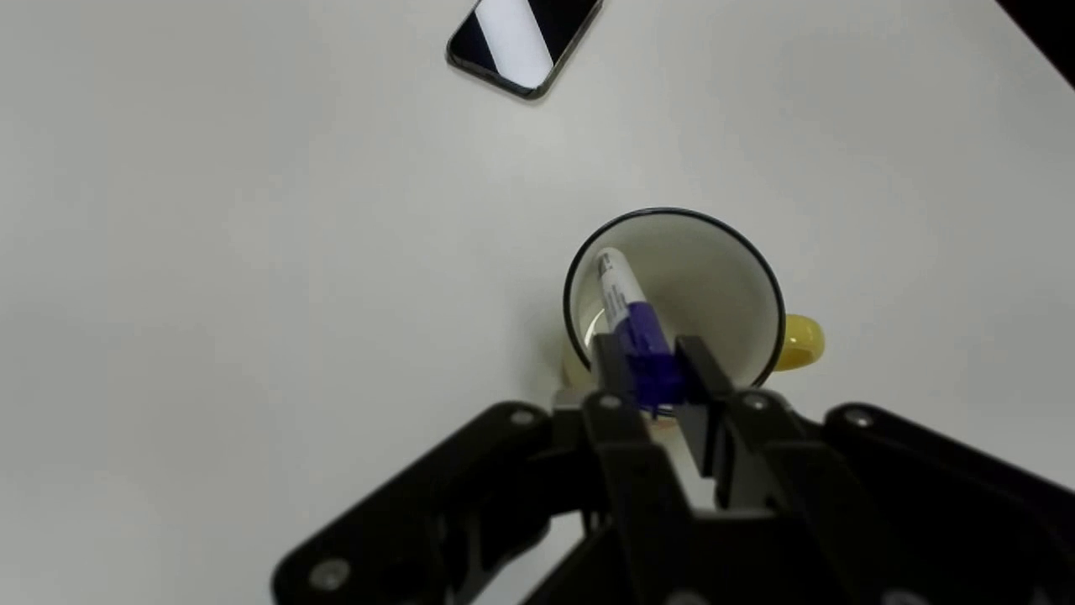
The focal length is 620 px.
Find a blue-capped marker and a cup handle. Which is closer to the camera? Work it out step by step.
Blue-capped marker: at (628, 312), depth ≈ 18.4 cm
Cup handle: at (804, 337), depth ≈ 27.9 cm
Compare the depths: 18.4 < 27.9
Closer to the camera: blue-capped marker
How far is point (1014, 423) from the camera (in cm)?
34.0
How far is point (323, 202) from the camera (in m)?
0.375
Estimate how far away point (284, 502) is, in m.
0.317
